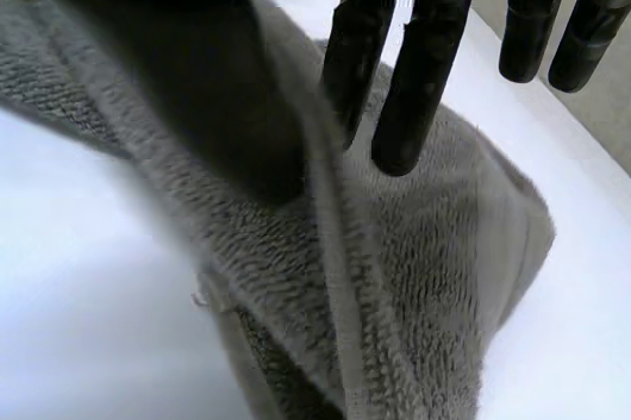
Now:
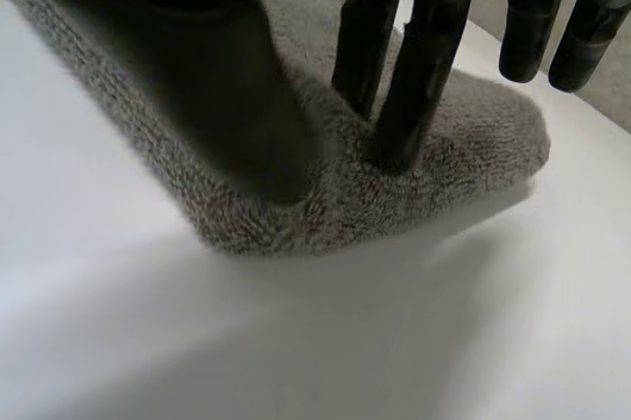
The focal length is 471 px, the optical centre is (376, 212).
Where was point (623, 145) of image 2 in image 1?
out of view
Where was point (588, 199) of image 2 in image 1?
out of view
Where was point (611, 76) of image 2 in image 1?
out of view
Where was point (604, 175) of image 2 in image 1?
out of view
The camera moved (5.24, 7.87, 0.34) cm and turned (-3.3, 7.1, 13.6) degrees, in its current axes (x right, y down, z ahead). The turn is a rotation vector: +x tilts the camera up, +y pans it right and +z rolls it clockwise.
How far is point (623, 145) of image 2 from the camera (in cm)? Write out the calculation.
In image 1: out of view, so can't triangulate
Estimated depth ~ 53.5 cm
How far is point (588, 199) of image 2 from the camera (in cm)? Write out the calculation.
In image 1: out of view, so can't triangulate
Estimated depth ~ 41.7 cm
